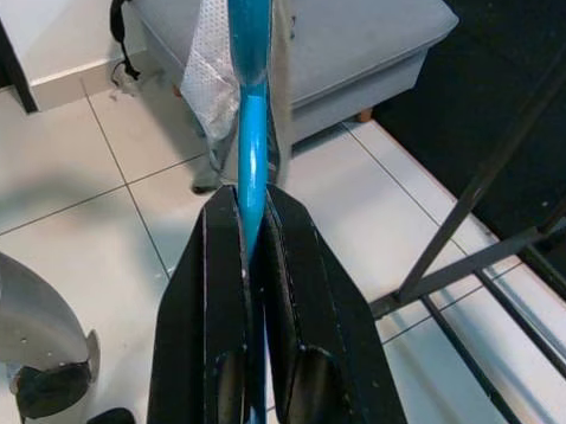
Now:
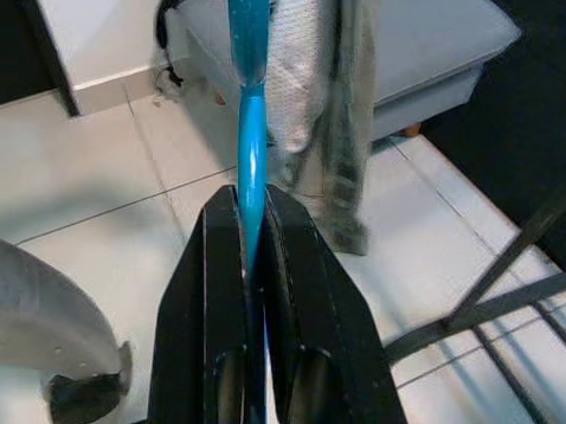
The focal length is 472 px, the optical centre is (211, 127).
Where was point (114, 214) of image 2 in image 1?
[77, 209]
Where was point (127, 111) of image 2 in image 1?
[85, 106]
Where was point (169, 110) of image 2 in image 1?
[127, 104]
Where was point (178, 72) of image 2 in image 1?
[134, 66]
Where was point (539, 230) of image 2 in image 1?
[472, 200]
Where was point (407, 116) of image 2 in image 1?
[358, 102]
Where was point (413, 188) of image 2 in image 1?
[366, 171]
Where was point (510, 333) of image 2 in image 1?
[457, 302]
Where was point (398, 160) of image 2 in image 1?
[351, 144]
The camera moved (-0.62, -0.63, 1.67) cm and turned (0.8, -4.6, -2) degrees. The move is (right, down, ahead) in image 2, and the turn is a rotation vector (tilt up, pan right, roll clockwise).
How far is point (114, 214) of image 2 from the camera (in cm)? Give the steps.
Same point in image 1: (77, 209)
Lens distortion: small
Without the rotation = (77, 209) rotated by (-0.8, 4.6, 2) degrees = (114, 210)
Disparity in y = 210 - 214 = -4 px, too small to triangulate
Depth by eye ≈ 105.9 cm
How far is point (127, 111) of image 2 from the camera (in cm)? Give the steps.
Same point in image 1: (85, 106)
Lens distortion: small
Without the rotation = (85, 106) rotated by (-0.8, 4.6, 2) degrees = (126, 109)
Disparity in y = 109 - 111 = -2 px, too small to triangulate
Depth by eye ≈ 128.2 cm
